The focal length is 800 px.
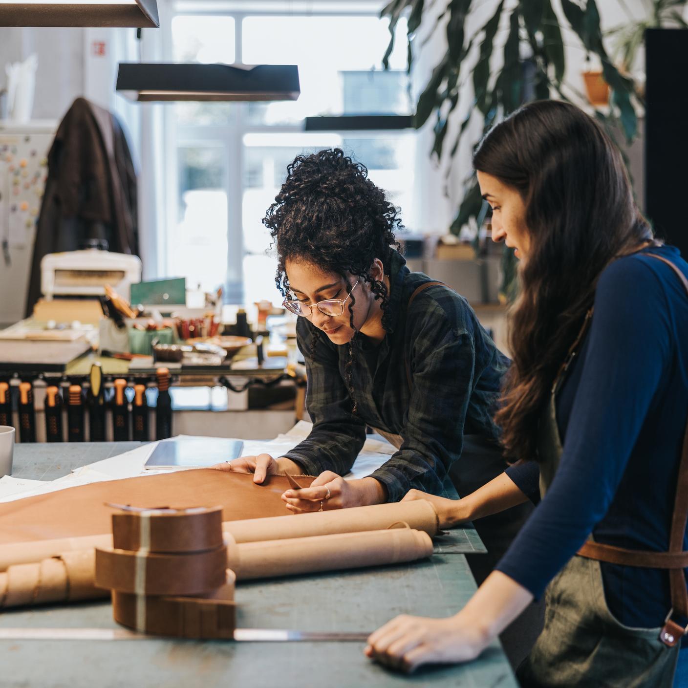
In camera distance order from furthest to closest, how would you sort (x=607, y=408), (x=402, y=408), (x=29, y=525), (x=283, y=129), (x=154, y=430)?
(x=283, y=129), (x=154, y=430), (x=402, y=408), (x=29, y=525), (x=607, y=408)

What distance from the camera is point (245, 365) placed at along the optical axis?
2879 millimetres

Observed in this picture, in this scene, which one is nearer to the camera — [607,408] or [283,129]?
[607,408]

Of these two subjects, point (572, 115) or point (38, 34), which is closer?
point (572, 115)

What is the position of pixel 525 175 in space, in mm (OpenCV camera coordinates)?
(267, -248, 1175)

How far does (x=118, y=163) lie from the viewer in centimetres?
614

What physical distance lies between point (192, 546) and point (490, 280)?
15.8 ft

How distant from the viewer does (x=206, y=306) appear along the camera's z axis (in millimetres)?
3846

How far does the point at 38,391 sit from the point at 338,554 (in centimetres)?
170

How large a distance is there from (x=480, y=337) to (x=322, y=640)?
0.85 metres

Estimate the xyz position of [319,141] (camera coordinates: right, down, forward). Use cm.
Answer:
(-22, -181, 713)

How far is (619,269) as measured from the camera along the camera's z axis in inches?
40.6

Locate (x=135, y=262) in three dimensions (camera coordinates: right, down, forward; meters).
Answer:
(-1.09, -0.43, 4.19)

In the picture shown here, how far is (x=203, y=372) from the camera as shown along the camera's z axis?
2.84m

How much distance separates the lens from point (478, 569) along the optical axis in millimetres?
1948

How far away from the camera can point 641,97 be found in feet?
13.6

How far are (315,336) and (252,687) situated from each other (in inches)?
37.9

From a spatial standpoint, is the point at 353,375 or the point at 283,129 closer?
the point at 353,375

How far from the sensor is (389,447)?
1940mm

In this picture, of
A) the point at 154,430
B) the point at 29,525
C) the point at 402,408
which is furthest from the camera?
the point at 154,430

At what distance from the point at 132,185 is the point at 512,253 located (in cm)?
370

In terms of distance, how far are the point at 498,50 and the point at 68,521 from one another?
237 inches

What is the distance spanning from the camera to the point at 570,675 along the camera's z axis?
118 cm
